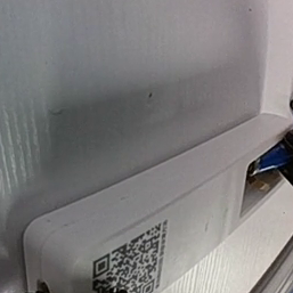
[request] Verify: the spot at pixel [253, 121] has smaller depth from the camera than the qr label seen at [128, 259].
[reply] No
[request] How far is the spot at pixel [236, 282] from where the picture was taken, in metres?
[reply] Around 0.26 metres.
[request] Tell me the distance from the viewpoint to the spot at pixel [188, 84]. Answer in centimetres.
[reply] It's roughly 14 centimetres from the lens.
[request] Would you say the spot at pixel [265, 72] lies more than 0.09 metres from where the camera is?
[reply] Yes
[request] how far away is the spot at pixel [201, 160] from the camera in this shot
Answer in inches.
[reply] Somewhere near 5 inches.
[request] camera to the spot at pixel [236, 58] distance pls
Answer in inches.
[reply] Its depth is about 6 inches.
